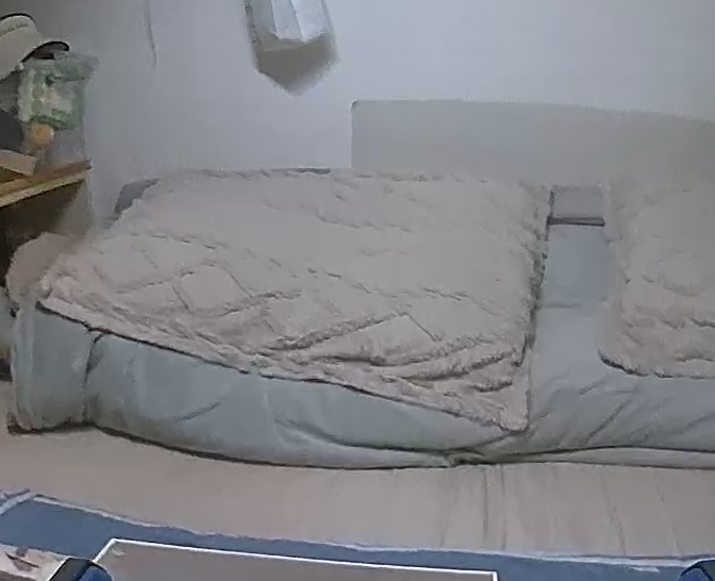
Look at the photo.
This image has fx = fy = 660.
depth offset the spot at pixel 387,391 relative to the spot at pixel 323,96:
-0.35 meters.
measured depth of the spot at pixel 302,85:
1.15 meters.
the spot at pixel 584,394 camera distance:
0.77 meters.
